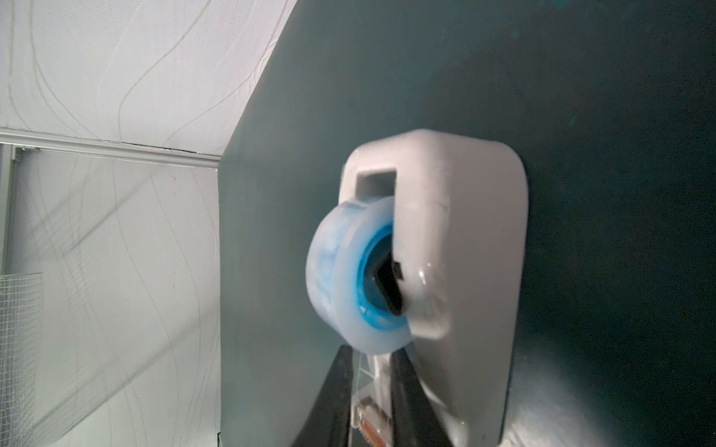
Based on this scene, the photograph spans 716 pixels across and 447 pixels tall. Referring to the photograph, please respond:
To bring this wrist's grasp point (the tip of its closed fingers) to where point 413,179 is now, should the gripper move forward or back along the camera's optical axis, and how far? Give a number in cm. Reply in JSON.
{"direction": "back", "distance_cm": 2.1}

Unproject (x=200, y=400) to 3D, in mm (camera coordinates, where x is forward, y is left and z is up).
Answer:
(664, 429, -452)

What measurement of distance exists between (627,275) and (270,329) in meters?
0.353

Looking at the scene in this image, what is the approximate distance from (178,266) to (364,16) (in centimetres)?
74.9

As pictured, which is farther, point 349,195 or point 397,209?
point 349,195

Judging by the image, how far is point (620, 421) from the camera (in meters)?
0.077

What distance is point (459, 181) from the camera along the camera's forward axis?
0.073 metres

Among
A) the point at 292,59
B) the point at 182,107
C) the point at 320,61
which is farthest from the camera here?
the point at 182,107

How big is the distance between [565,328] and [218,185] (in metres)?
0.844

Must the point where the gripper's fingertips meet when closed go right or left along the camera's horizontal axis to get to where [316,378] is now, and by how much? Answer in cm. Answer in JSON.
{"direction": "left", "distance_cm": 4.2}

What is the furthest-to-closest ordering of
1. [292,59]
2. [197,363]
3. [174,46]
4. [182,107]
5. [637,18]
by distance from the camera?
[197,363] → [182,107] → [174,46] → [292,59] → [637,18]

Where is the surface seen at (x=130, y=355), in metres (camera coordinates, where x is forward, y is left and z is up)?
(0.599, 0.555, -0.306)

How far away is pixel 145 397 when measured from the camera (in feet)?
1.981

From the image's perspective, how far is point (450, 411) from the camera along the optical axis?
0.084m

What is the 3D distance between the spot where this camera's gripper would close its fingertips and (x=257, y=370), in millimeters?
363

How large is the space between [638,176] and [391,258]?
7.7cm

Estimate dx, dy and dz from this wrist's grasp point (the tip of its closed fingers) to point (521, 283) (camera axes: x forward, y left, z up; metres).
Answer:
(0.004, -0.063, 0.027)

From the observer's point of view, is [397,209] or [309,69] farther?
[309,69]

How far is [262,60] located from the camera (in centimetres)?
38.4

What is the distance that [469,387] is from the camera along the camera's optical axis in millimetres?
83

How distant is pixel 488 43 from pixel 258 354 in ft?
1.406

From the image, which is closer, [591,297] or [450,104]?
[591,297]

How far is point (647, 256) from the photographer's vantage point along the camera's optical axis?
7.3 centimetres

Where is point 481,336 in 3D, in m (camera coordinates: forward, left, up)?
(0.083, -0.040, -0.037)

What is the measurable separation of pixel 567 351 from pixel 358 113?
0.170m

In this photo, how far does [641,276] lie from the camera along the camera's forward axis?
7.4 cm

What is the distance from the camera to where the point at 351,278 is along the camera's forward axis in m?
0.078
